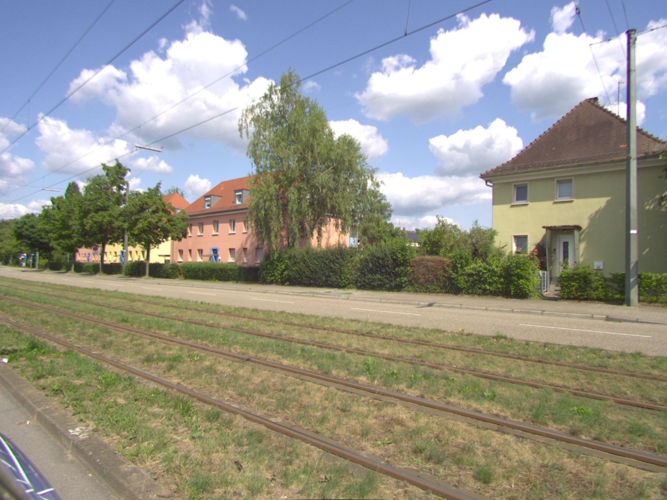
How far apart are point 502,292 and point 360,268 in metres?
8.89

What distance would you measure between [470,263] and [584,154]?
27.5ft

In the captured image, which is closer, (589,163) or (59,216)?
(589,163)

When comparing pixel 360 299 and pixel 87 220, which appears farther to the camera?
pixel 87 220

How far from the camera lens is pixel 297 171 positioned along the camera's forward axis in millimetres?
27983

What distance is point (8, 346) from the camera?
315 inches

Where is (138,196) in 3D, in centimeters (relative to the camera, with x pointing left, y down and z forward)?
(1964, -519, 4218)

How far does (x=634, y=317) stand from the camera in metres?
14.1

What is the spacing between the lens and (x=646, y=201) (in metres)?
19.2

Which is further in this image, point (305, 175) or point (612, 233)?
point (305, 175)

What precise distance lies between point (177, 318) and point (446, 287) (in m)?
13.7

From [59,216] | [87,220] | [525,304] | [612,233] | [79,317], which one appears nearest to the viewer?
[79,317]

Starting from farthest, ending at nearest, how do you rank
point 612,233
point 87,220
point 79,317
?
point 87,220 > point 612,233 > point 79,317

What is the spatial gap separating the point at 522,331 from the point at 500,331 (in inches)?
21.8

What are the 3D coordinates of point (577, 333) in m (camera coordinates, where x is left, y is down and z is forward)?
(-6.43, 2.14, 10.84)

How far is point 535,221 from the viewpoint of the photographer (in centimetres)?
2246

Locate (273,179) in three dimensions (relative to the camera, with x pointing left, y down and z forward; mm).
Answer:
(4169, -4802, 29178)

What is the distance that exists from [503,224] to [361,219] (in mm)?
12395

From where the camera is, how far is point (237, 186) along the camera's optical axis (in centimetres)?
4934

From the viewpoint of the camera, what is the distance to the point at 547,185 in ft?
72.6

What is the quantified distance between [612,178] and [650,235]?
10.3ft

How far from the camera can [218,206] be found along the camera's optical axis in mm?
46726

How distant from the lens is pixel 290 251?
3226 cm
